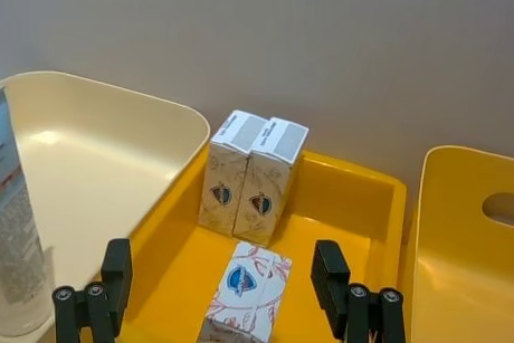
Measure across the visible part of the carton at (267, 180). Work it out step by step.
Actual size ≈ 3.6 cm
Edges: (246, 174), (289, 187)
Size in the image = √((289 - 246)² + (187 - 174)²) = 45 px
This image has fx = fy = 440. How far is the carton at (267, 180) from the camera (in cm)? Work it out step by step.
Depth = focal length · actual size / size in the image = 440 · 3.6 / 45 = 35.2 cm
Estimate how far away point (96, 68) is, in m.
0.484
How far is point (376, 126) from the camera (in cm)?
38.0
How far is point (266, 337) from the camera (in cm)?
22.1
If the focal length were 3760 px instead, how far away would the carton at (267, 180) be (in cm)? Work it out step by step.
Depth = focal length · actual size / size in the image = 3760 · 3.6 / 45 = 300.8 cm
